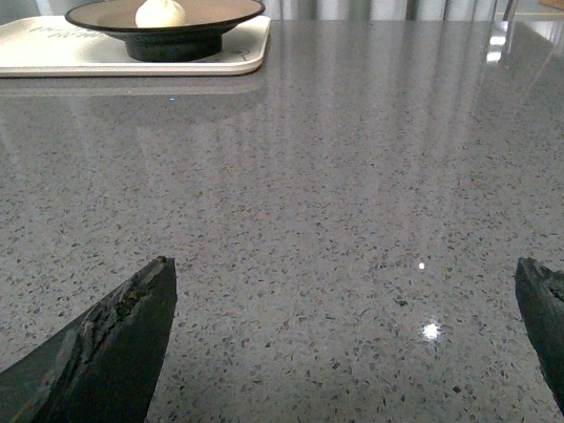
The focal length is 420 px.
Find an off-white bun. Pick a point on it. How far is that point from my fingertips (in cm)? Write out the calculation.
Where the fingertips would meet: at (335, 269), depth ≈ 10.0 cm
Off-white bun: at (160, 11), depth ≈ 45.7 cm
Ahead = object depth - fingertip depth = 45.7 - 10.0 = 35.7 cm
Right of the fingertips ≈ -16.5 cm
Down from the fingertips ≈ -20.4 cm
Straight-line distance = √(ahead² + right² + down²) = √(35.7² + (-16.5)² + (-20.4)²) = 44.3 cm
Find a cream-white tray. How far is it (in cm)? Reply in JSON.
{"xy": [29, 45], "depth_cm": 52.9}
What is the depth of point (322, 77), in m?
0.439
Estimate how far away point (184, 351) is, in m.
0.158
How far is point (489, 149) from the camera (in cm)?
30.1
